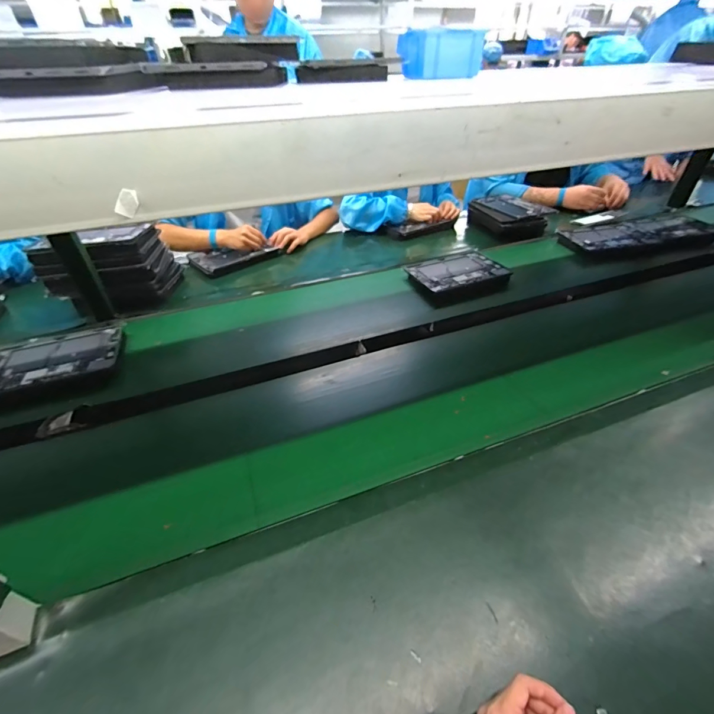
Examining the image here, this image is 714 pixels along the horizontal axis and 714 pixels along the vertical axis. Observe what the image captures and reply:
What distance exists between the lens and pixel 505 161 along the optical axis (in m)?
0.29

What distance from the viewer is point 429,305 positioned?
95.1 cm

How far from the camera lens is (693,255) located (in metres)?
1.03

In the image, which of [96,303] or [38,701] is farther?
[96,303]

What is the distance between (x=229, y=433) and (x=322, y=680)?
1.485 feet

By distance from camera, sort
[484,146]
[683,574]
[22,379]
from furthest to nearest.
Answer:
[22,379] > [683,574] > [484,146]

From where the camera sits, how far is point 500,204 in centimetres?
132.3

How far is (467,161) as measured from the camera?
0.28 meters

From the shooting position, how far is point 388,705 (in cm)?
35.7

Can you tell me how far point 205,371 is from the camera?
31.51 inches

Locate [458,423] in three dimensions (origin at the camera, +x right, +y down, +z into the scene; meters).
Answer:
(0.179, 0.116, 0.628)

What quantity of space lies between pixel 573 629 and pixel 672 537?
7.69 inches

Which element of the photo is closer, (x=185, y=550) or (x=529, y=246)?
(x=185, y=550)

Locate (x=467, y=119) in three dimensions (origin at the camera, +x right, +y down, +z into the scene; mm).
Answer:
(78, -169, 255)

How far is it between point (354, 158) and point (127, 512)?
1.802 ft

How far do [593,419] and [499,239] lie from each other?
31.16 inches

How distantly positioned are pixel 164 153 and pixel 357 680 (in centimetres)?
49.4

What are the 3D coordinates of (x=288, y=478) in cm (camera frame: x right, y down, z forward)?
(-10.5, 18.6, 54.9)

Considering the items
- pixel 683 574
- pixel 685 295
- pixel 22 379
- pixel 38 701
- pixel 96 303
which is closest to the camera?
pixel 38 701

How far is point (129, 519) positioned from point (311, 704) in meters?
0.33

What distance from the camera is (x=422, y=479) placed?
1.782ft

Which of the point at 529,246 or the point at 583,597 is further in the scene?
the point at 529,246

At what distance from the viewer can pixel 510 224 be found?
1177 millimetres
